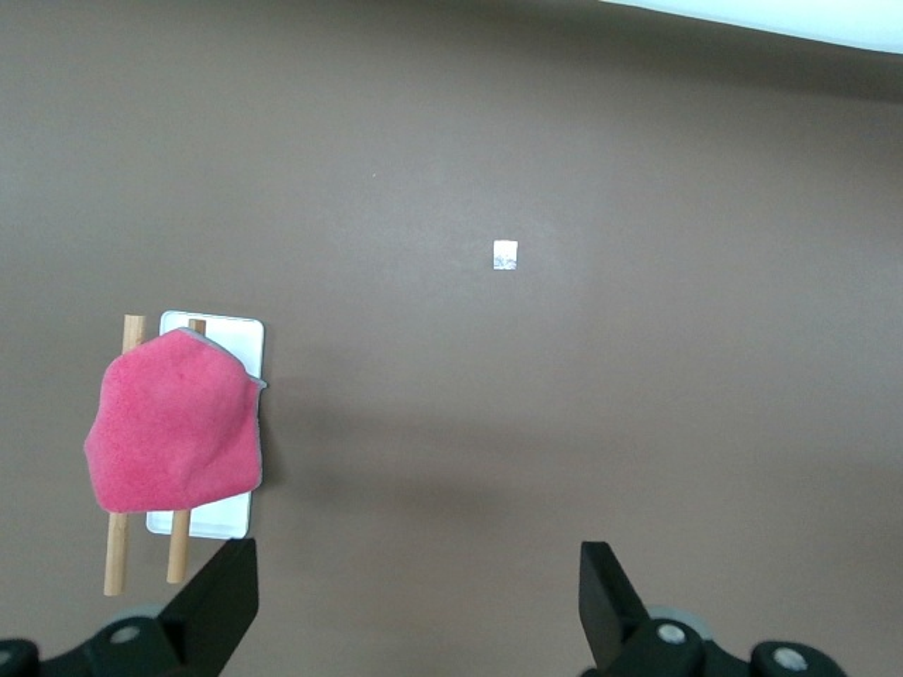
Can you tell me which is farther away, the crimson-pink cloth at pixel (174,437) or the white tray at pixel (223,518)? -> the white tray
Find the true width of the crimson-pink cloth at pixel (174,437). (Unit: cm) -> approximately 14.4cm
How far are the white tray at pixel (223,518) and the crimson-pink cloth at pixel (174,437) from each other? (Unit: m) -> approximately 0.165m
